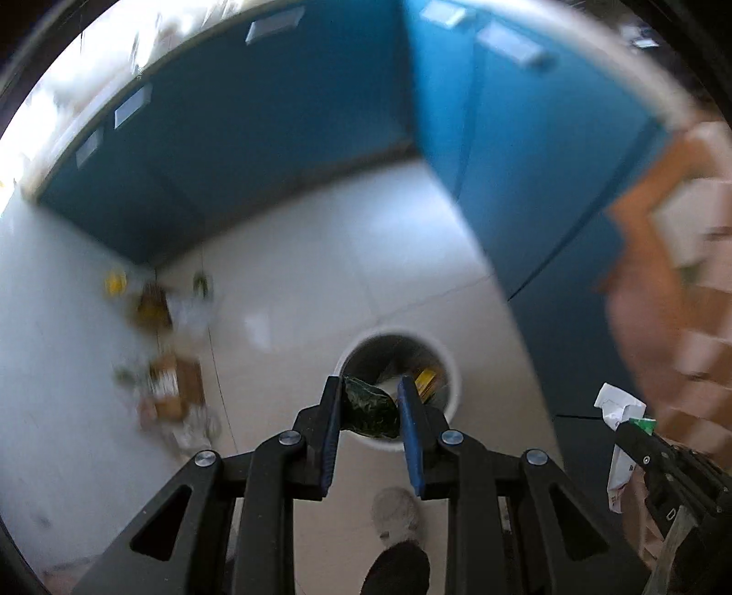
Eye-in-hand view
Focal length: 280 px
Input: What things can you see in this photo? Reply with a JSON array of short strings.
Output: ["gripper", "dark crumpled item between the gripper's jaws", "round bin", "blue cabinets", "countertop", "tiled floor", "cardboard box", "assorted items by the wall", "person's arm", "checkered cloth", "shoe"]
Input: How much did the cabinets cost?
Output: The photo doesn't show what the cabinets cost, so I can't tell.
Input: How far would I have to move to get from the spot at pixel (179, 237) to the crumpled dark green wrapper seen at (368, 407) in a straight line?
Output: roughly 113.2 centimeters
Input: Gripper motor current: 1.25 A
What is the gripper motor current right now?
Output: It's 1.25 A.
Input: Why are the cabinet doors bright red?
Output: They aren't red; they're blue.
